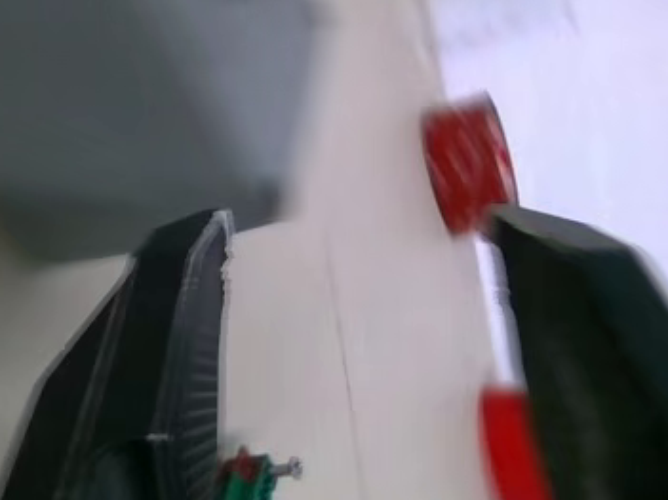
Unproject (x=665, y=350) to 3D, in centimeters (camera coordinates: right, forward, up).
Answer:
(2.9, 7.0, -0.9)

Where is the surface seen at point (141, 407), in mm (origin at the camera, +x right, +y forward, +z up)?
(-16, 63, -13)

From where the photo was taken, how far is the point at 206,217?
9.2 centimetres

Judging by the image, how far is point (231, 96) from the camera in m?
0.117

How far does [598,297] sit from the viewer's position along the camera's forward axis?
0.075 metres

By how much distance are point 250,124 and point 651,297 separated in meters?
0.067

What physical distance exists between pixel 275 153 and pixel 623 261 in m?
0.059

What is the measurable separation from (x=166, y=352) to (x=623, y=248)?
0.161ft

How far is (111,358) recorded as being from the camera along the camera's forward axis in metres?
0.068

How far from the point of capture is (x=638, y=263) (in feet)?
0.264

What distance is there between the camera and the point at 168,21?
10.5 cm

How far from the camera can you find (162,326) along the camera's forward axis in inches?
2.75

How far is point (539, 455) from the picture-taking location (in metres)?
0.085

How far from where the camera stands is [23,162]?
0.126m

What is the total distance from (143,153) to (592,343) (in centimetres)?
7.6

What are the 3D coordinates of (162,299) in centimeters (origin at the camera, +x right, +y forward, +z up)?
(-1.7, 7.3, -0.5)
